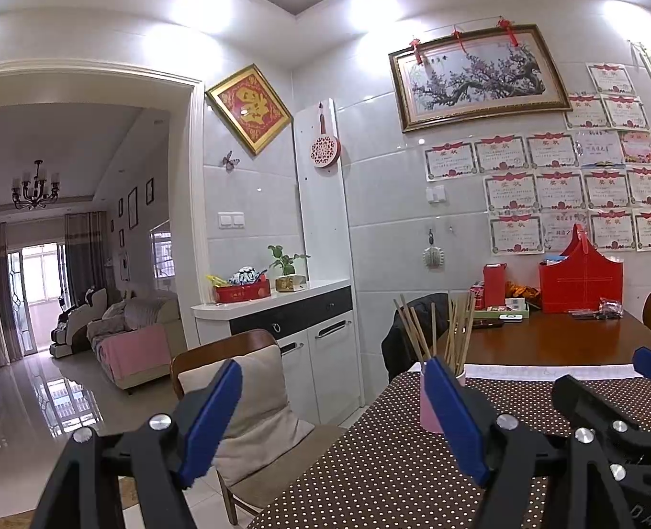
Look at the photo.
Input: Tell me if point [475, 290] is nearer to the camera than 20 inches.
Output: No
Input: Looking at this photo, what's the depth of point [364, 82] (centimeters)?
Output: 165 centimeters
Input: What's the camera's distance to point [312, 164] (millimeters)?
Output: 1910 millimeters
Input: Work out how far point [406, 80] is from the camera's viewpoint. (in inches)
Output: 58 inches
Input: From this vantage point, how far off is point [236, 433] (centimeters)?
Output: 80 centimeters
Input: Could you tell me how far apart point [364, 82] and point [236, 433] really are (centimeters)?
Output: 200 centimeters
